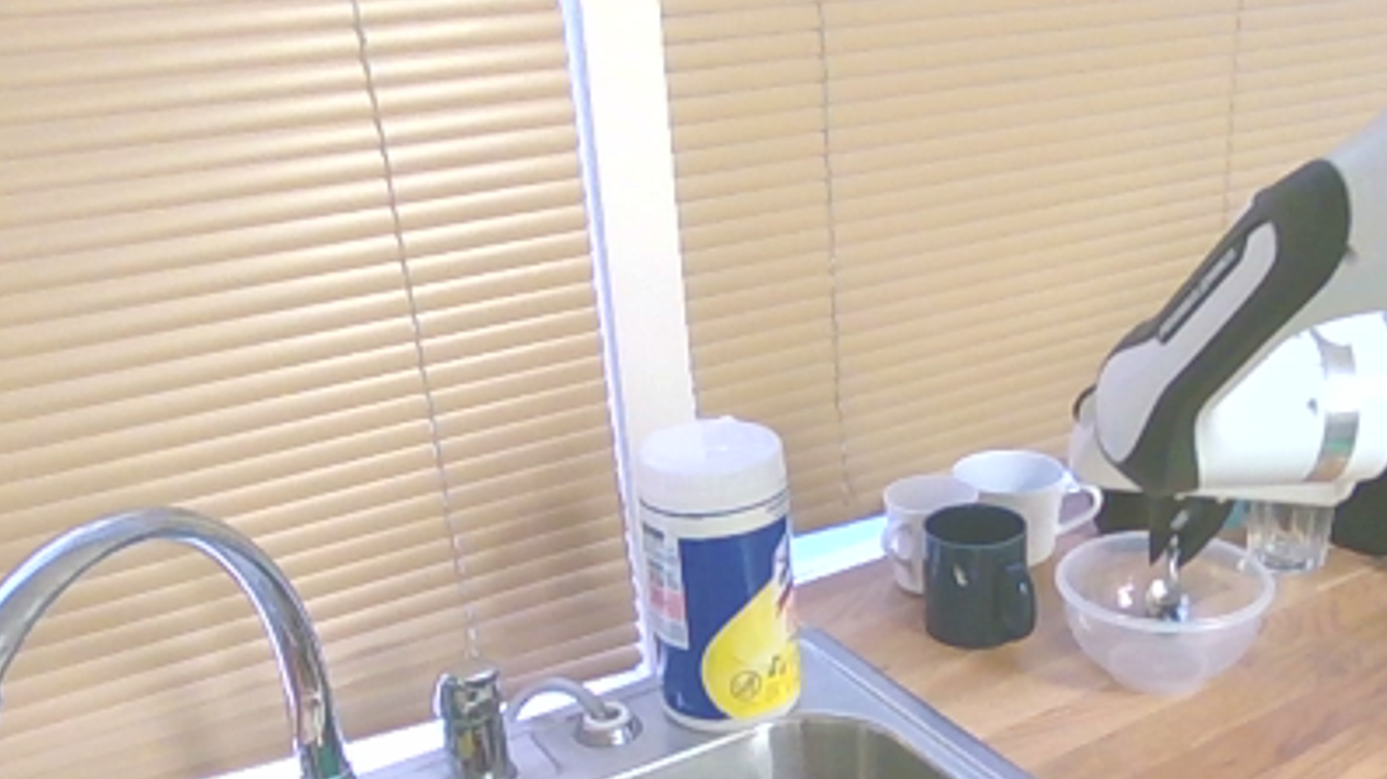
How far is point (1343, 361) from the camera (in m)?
0.765
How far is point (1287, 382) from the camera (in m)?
0.761
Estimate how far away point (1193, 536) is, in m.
1.032
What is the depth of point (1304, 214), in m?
0.620
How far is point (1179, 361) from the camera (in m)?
0.725
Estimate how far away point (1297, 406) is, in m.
0.760
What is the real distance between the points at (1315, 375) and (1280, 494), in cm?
22.9
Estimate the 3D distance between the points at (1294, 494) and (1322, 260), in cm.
38.9
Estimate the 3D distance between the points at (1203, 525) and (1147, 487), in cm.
25.9
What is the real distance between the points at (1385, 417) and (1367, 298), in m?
0.162
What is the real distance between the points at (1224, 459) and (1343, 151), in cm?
19.7
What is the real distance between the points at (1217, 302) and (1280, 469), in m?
0.136
